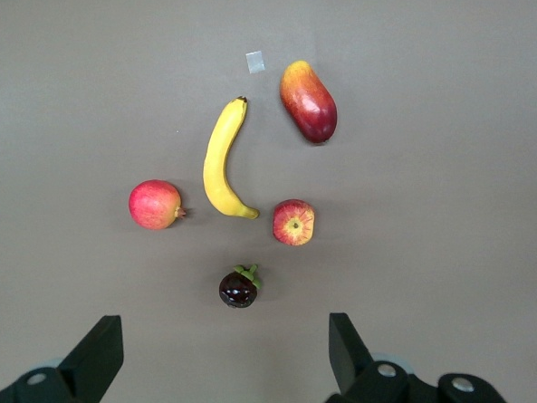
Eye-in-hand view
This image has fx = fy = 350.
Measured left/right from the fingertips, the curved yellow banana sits 3 cm to the left.
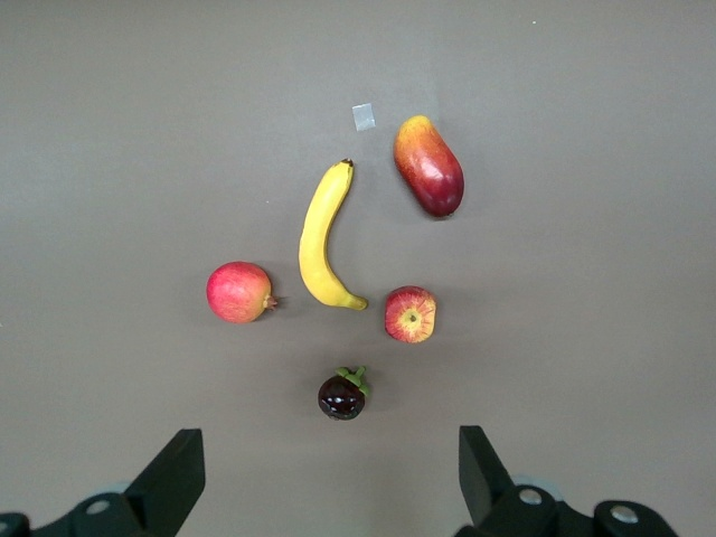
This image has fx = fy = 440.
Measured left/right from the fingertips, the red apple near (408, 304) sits 7 cm to the right.
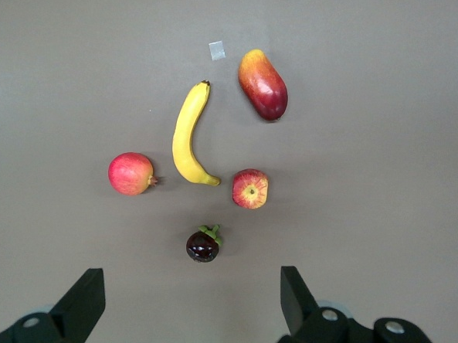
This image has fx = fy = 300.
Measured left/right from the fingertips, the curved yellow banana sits 4 cm to the left.
